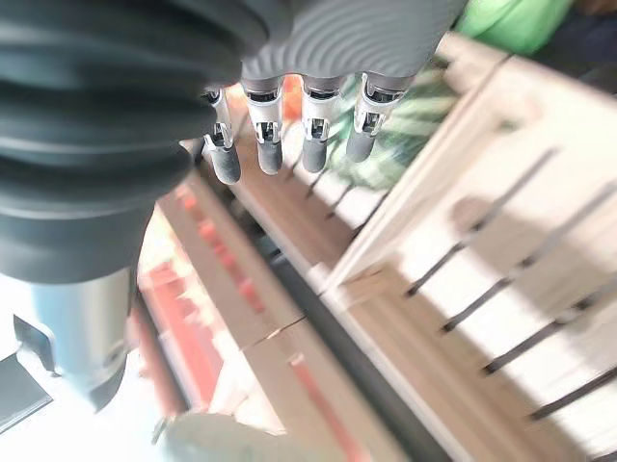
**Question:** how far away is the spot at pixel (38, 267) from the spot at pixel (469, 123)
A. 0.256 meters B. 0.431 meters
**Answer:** B

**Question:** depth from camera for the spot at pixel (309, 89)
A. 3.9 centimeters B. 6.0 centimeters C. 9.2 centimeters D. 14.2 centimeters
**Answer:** D

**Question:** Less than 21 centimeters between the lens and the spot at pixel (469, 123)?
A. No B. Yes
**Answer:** A

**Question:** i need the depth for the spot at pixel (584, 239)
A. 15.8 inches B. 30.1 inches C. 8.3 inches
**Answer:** A

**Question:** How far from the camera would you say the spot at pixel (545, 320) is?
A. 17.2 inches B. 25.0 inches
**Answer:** A

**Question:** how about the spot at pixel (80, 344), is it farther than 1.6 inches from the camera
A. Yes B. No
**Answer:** A

